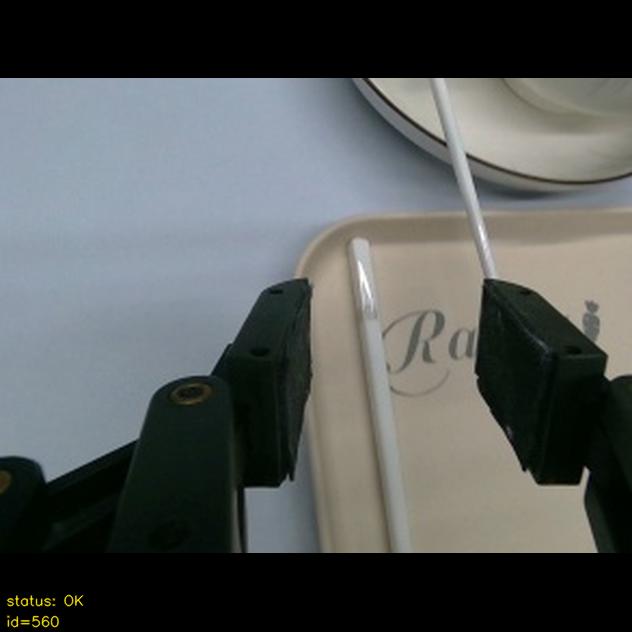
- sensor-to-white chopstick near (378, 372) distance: 16.5 cm.
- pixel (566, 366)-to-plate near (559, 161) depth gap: 13.2 cm.
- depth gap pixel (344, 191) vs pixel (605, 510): 12.8 cm.
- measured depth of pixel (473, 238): 18.9 cm.
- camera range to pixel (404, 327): 17.4 cm.
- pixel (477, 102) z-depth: 21.4 cm.
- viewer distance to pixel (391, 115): 18.0 cm.
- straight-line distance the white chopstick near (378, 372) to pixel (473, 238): 7.2 cm.
